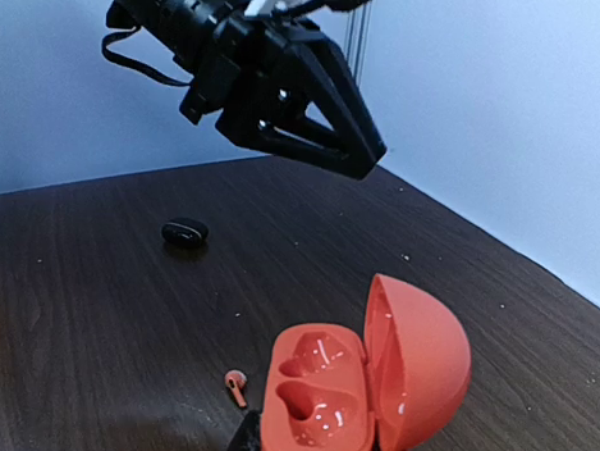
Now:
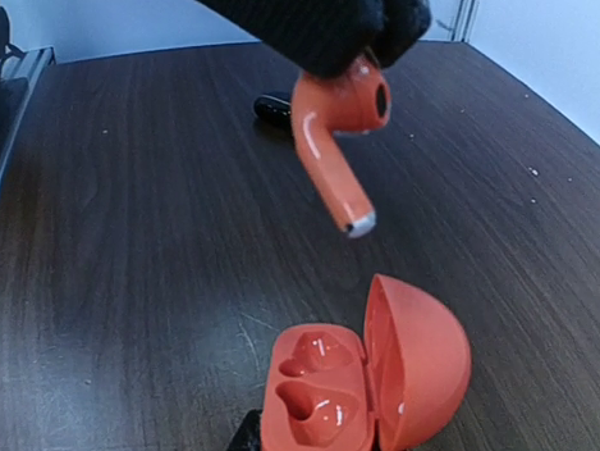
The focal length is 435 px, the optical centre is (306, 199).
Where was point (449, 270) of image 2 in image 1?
hidden
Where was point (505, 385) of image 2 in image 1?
hidden
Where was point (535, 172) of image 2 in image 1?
[407, 257]
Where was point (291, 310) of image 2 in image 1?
[208, 395]
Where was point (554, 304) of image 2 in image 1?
hidden
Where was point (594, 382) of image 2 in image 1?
[468, 417]
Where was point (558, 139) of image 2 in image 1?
[429, 223]
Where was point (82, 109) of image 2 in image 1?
[16, 240]
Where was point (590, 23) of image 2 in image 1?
[450, 116]
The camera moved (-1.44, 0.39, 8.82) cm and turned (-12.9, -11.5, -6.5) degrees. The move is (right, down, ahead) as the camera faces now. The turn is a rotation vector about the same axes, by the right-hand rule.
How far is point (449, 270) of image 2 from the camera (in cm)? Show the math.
Match in image 1: hidden, so can't triangulate
Estimated depth ≈ 31.0 cm
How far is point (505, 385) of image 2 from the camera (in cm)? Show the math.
Match in image 1: hidden, so can't triangulate
Estimated depth ≈ 24.0 cm
